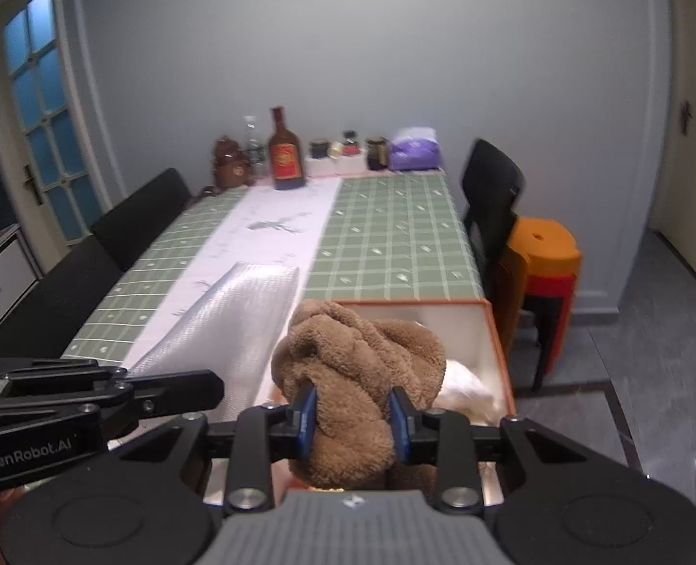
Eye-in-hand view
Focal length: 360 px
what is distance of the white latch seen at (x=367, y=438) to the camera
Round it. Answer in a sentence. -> No white latch in view, so I can't say.
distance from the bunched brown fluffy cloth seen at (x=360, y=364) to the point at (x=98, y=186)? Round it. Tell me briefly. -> About 1.64 m apart.
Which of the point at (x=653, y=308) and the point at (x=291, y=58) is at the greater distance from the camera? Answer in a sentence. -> The point at (x=653, y=308) lies farther out.
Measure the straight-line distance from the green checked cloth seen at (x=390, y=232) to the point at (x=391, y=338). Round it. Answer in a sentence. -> I get 0.63 m.
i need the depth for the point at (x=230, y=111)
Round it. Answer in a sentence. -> It's about 1.09 m away.
